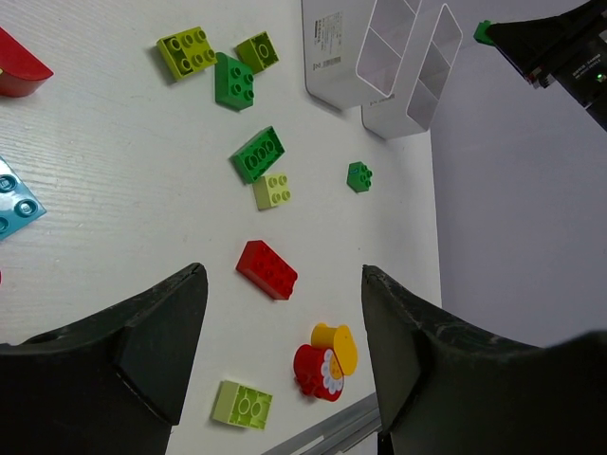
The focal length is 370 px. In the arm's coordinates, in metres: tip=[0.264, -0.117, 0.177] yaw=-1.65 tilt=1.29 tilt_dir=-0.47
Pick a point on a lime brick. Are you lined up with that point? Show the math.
Lime brick: at (256, 51)
Spot straight below the gripper: (91, 286)
Error right in the picture ≈ 0.119 m
Error up in the picture ≈ 0.237 m
Picture right, in the arm's axes = (cos(yaw), sin(yaw)) = (cos(-1.65), sin(-1.65)) = (-0.079, -0.997)
Picture up, in the arm's axes = (-sin(yaw), cos(yaw)) = (0.997, -0.079)
Move = error right · picture right + error up · picture up = 0.119 · (-0.079, -0.997) + 0.237 · (0.997, -0.079) = (0.227, -0.137) m
Goal = tip + move = (0.264, -0.117) + (0.227, -0.137) = (0.491, -0.254) m
Distance to move = √(0.227² + (-0.137)²) = 0.265 m
Lined up (within 0.02 m)? 0.265 ≥ 0.02, so no
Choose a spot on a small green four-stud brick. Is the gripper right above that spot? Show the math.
Small green four-stud brick: at (358, 174)
Spot straight below the gripper: (91, 286)
Error right in the picture ≈ 0.330 m
Error up in the picture ≈ 0.170 m
Picture right, in the arm's axes = (cos(yaw), sin(yaw)) = (cos(-1.65), sin(-1.65)) = (-0.079, -0.997)
Picture up, in the arm's axes = (-sin(yaw), cos(yaw)) = (0.997, -0.079)
Move = error right · picture right + error up · picture up = 0.330 · (-0.079, -0.997) + 0.170 · (0.997, -0.079) = (0.143, -0.342) m
Goal = tip + move = (0.264, -0.117) + (0.143, -0.342) = (0.407, -0.459) m
Distance to move = √(0.143² + (-0.342)²) = 0.371 m
Lined up (within 0.02 m)? 0.371 ≥ 0.02, so no
